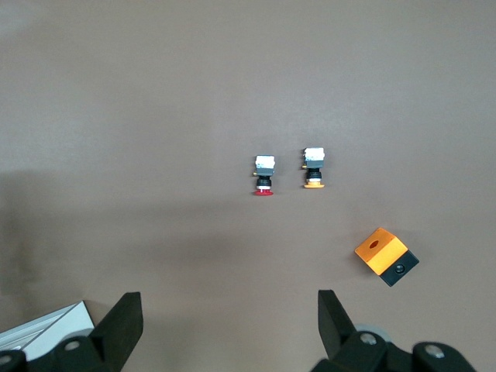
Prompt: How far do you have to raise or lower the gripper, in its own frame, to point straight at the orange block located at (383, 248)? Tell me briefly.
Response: It's 9.2 cm down.

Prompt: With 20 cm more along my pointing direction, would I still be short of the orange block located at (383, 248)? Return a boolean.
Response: True

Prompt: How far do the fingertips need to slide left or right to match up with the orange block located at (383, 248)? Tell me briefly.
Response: 25.3 cm right, approximately.

